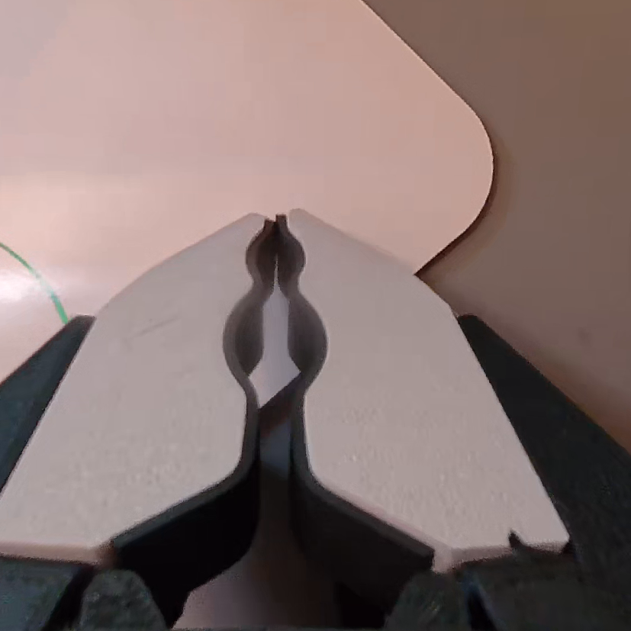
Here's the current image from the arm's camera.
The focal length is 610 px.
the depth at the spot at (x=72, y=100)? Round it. Estimated at 15 cm.
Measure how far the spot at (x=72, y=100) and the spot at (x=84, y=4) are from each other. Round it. It's about 3 cm.
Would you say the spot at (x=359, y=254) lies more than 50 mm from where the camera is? yes
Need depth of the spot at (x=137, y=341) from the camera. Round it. That's 9 cm.
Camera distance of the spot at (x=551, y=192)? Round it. That's 15 cm.
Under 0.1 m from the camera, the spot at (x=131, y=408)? yes
